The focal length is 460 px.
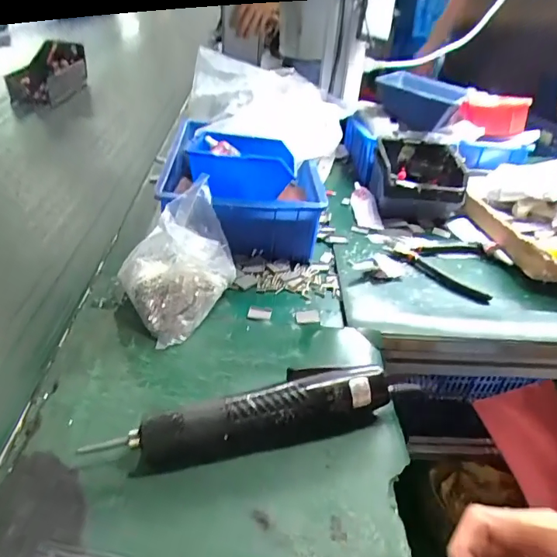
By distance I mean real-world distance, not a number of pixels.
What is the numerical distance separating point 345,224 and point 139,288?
348 millimetres

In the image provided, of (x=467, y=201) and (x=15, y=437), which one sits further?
(x=467, y=201)

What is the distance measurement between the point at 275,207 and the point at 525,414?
34.64 inches

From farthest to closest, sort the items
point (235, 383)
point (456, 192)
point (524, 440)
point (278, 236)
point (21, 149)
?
point (524, 440), point (21, 149), point (456, 192), point (278, 236), point (235, 383)

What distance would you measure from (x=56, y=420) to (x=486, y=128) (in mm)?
727

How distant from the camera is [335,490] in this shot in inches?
13.23

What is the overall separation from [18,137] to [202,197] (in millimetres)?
673

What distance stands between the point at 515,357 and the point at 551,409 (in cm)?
69.9

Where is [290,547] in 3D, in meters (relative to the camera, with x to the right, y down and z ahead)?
(0.008, 0.175, 0.299)

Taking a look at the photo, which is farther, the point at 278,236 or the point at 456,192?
the point at 456,192

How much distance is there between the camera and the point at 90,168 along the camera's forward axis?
1005 mm

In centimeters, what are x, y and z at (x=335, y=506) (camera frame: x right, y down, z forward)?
(4.1, 16.2, 32.6)

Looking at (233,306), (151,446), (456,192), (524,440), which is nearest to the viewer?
(151,446)

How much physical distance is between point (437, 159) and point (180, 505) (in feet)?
2.02

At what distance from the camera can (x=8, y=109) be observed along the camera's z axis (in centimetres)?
90.6

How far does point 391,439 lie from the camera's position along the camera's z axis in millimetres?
377

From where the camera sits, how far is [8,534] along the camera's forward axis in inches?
11.19

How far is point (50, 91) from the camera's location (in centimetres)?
92.0

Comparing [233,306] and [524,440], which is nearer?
[233,306]

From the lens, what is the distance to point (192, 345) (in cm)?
43.9

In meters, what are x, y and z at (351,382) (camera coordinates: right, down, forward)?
(0.059, 0.084, 0.370)

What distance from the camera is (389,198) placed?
64.8cm

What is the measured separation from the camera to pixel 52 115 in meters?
0.95
